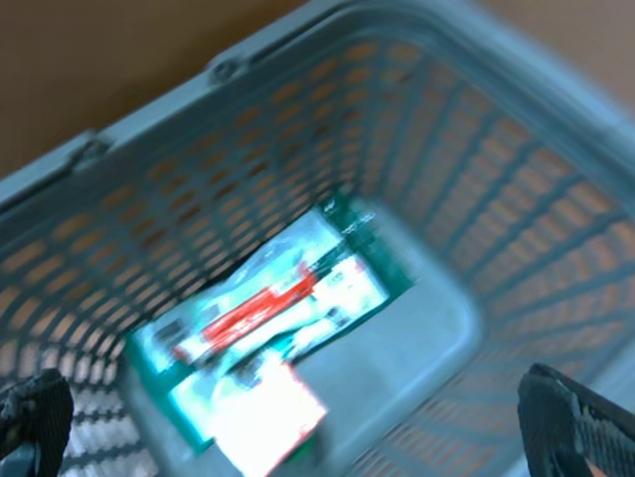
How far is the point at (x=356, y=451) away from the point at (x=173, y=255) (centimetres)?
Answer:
That's roughly 25.1 cm.
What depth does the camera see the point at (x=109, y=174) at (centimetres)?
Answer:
Estimated at 26.9 cm.
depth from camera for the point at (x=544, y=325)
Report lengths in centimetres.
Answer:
Around 34.3 cm.
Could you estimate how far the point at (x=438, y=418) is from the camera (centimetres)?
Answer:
Looks like 40.8 cm.
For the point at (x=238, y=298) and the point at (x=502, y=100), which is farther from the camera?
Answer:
Looks like the point at (x=238, y=298).
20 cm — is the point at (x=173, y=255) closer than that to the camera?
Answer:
No.
